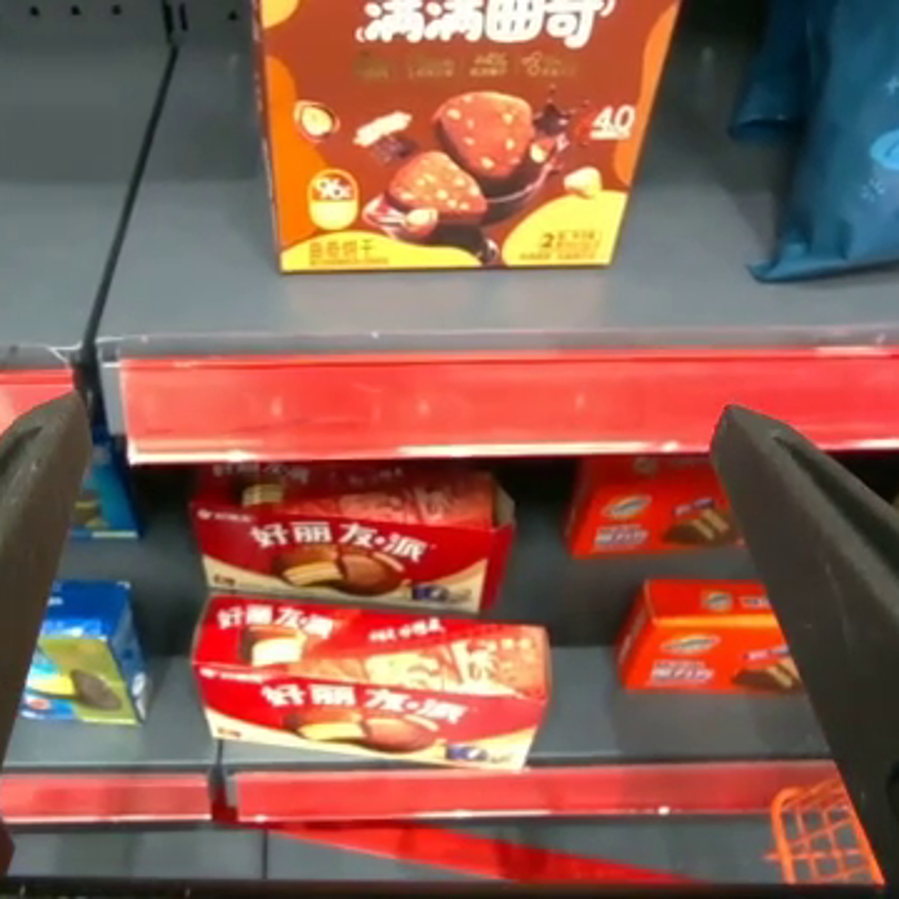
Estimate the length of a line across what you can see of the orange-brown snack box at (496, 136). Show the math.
Actual span ≈ 13.4 cm
Opposite edges: (265, 136), (643, 136)
Apparent span = 643 − 265 = 378 px
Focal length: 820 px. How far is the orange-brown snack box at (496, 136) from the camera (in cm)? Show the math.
Depth = focal length × actual span / apparent span = 820 × 13.4 / 378 = 29.1 cm
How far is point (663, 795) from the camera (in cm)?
60.3
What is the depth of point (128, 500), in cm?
70.7
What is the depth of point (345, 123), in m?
0.286
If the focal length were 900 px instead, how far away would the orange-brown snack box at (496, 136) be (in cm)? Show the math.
Depth = focal length × actual span / apparent span = 900 × 13.4 / 378 = 31.9 cm
